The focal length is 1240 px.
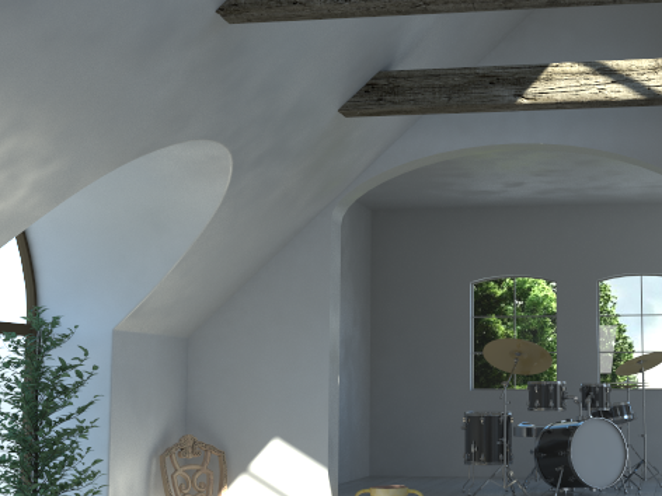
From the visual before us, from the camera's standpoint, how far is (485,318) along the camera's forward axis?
13.6m

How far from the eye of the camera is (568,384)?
519 inches

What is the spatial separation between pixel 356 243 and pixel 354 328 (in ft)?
3.02

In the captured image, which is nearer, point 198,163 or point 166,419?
point 198,163

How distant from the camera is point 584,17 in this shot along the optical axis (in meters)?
8.36

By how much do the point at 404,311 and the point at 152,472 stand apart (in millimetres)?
5894

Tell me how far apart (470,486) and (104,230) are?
4780 millimetres

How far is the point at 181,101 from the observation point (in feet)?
19.7

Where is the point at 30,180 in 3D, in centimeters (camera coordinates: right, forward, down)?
(-130, 564, -30)

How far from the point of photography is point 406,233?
45.5ft

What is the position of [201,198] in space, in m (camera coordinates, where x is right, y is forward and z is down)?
(-0.74, 7.34, -0.29)

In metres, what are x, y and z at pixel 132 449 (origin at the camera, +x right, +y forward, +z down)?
(-1.23, 7.99, 1.26)

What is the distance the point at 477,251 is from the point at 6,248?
22.7 ft

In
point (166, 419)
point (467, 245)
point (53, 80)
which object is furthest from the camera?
point (467, 245)

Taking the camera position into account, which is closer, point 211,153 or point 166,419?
point 211,153

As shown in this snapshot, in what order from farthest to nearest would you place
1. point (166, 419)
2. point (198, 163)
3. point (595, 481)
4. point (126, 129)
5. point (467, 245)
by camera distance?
point (467, 245)
point (595, 481)
point (166, 419)
point (198, 163)
point (126, 129)

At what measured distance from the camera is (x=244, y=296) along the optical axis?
881cm

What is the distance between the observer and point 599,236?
1325 cm

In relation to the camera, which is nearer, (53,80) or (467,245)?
(53,80)

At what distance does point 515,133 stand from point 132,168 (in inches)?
105

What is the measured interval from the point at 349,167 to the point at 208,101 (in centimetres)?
232

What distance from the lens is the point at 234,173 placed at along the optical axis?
7132mm

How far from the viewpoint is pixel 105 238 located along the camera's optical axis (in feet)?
25.2
